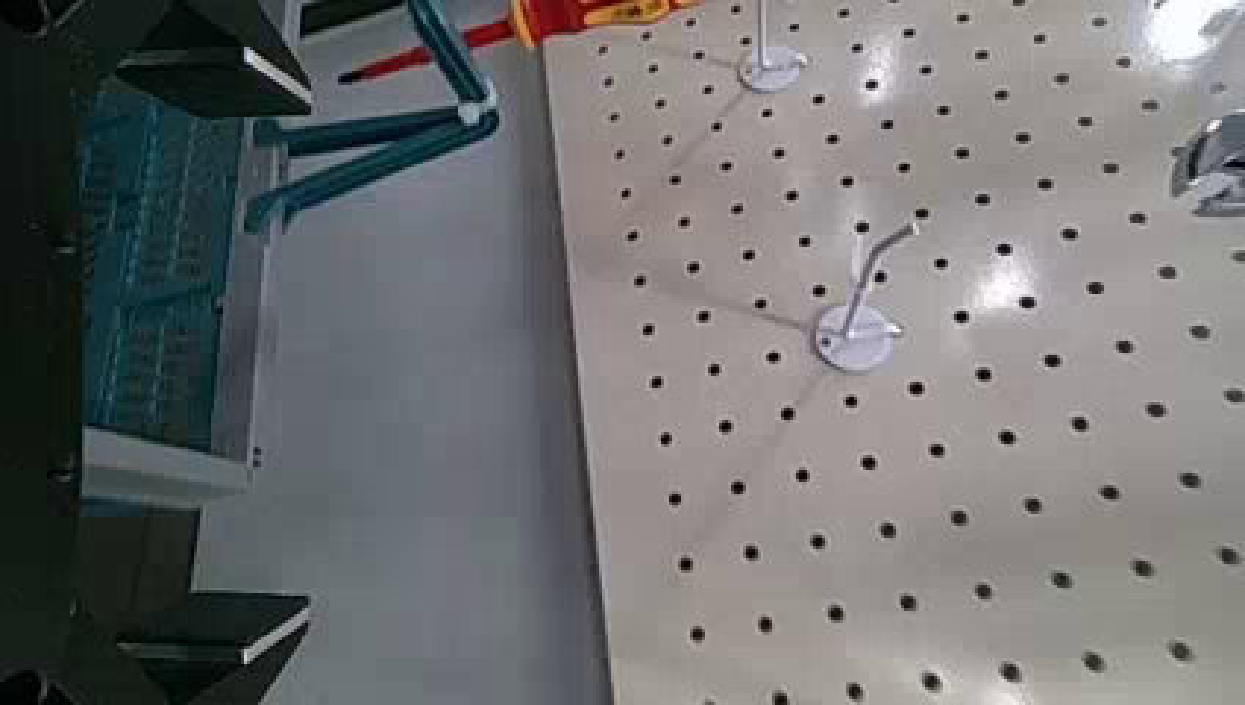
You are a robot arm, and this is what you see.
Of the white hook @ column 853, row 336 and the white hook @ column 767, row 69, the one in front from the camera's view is the white hook @ column 853, row 336.
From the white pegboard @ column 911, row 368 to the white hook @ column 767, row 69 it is 19.4 centimetres.
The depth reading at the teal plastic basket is 30.7 centimetres.
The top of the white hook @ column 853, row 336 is 11.0 centimetres above the table.
